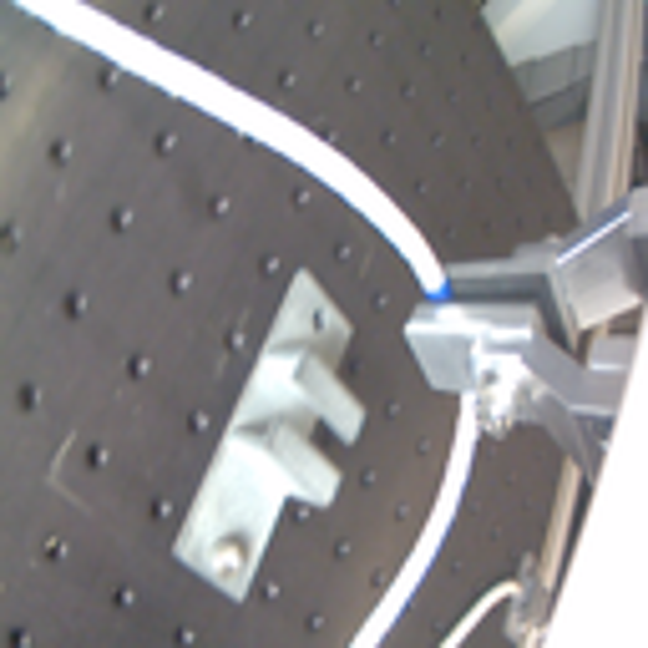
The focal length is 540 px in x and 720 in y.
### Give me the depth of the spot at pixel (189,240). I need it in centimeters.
around 17.2 cm

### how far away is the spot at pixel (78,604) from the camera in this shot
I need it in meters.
around 0.146 m

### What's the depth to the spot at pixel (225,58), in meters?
around 0.182 m

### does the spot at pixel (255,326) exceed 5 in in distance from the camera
yep

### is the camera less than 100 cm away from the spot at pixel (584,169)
yep

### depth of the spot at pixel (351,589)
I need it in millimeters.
around 211 mm

